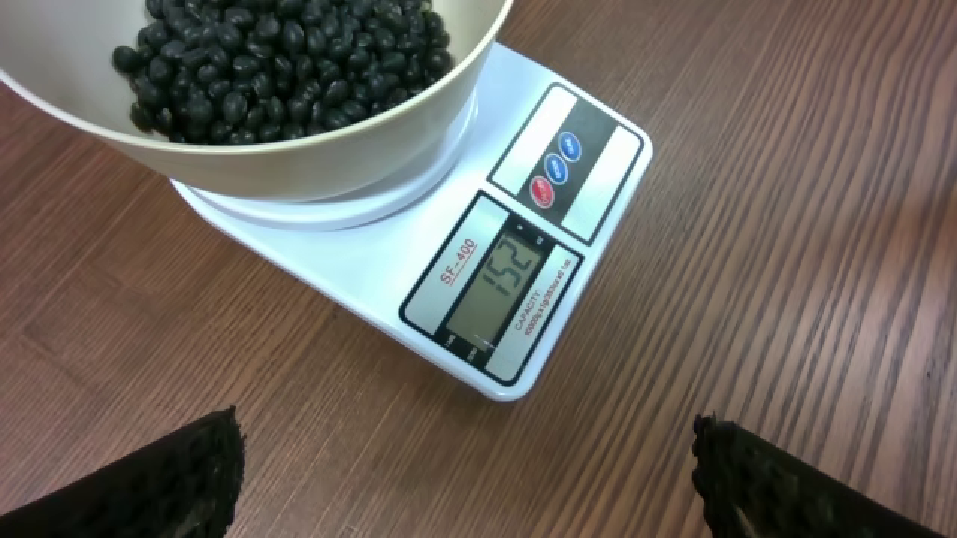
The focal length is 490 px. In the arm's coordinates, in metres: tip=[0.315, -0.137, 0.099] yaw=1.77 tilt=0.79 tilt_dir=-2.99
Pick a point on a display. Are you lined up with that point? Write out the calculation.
Display: pixel (480, 314)
Going straight down, the gripper lands at: (462, 441)
Offset right in the image ≈ 0.005 m
Offset up in the image ≈ 0.050 m
Image right, in the arm's axes = (cos(yaw), sin(yaw)) = (cos(1.77), sin(1.77)) = (-0.198, 0.980)
Image up, in the arm's axes = (-sin(yaw), cos(yaw)) = (-0.980, -0.198)
Move = offset right × image right + offset up × image up = 0.005 × (-0.198, 0.980) + 0.050 × (-0.980, -0.198) = (-0.050, -0.005) m
Goal = tip + move = (0.315, -0.137) + (-0.050, -0.005) = (0.265, -0.142) m
Length of the move = √((-0.050)² + (-0.005)²) = 0.050 m
Lined up (within 0.02 m)? 0.050 ≥ 0.02, so no
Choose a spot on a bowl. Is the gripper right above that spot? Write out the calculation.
Bowl: pixel (62, 35)
Going straight down, the gripper lands at: (462, 441)
Offset right in the image ≈ -0.143 m
Offset up in the image ≈ 0.130 m
Image right, in the arm's axes = (cos(yaw), sin(yaw)) = (cos(1.77), sin(1.77)) = (-0.198, 0.980)
Image up, in the arm's axes = (-sin(yaw), cos(yaw)) = (-0.980, -0.198)
Move = offset right × image right + offset up × image up = -0.143 × (-0.198, 0.980) + 0.130 × (-0.980, -0.198) = (-0.099, -0.166) m
Goal = tip + move = (0.315, -0.137) + (-0.099, -0.166) = (0.216, -0.303) m
Length of the move = √((-0.099)² + (-0.166)²) = 0.193 m
Lined up (within 0.02 m)? 0.193 ≥ 0.02, so no
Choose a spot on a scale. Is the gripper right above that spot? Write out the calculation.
Scale: pixel (456, 251)
Going straight down, the gripper lands at: (462, 441)
Offset right in the image ≈ -0.005 m
Offset up in the image ≈ 0.076 m
Image right, in the arm's axes = (cos(yaw), sin(yaw)) = (cos(1.77), sin(1.77)) = (-0.198, 0.980)
Image up, in the arm's axes = (-sin(yaw), cos(yaw)) = (-0.980, -0.198)
Move = offset right × image right + offset up × image up = -0.005 × (-0.198, 0.980) + 0.076 × (-0.980, -0.198) = (-0.073, -0.020) m
Goal = tip + move = (0.315, -0.137) + (-0.073, -0.020) = (0.242, -0.157) m
Length of the move = √((-0.073)² + (-0.020)²) = 0.076 m
Lined up (within 0.02 m)? 0.076 ≥ 0.02, so no
